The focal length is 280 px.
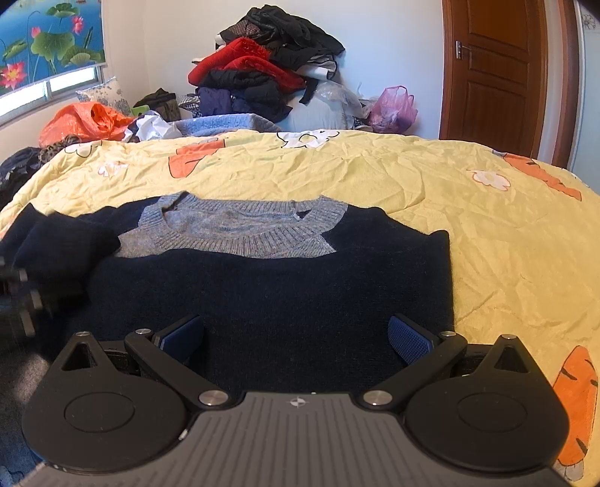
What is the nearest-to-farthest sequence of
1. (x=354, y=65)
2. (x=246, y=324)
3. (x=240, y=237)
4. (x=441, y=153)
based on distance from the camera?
(x=246, y=324)
(x=240, y=237)
(x=441, y=153)
(x=354, y=65)

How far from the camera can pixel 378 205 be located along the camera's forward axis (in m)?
0.26

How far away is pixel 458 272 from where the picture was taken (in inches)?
6.80

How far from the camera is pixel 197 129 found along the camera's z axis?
0.70 metres

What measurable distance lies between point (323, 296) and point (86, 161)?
65.5 cm

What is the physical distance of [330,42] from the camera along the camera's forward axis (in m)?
1.57

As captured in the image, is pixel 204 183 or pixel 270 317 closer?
pixel 270 317

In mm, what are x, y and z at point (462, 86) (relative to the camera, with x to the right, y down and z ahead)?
(1202, -1191, 1488)

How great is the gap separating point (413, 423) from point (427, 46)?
7.365 feet

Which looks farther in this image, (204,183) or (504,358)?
(204,183)

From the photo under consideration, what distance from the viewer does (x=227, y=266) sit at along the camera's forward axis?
0.18 m

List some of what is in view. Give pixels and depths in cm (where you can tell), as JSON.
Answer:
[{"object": "orange plastic bag", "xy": [82, 120], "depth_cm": 64.0}, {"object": "wooden door", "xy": [495, 71], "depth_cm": 132.0}, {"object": "pink bag", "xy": [393, 107], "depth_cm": 153.4}, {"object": "yellow quilt", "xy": [375, 180], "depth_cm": 29.6}, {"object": "lotus-print blind", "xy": [45, 41]}, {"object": "navy sweater", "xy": [285, 285], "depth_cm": 17.2}]

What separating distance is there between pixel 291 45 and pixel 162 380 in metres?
1.89

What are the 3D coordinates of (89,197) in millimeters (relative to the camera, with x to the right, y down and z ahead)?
(-312, -81, 332)

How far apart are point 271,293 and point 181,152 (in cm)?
38.0

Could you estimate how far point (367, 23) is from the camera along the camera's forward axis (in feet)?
4.81

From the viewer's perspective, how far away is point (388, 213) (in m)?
0.24

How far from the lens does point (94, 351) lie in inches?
2.57
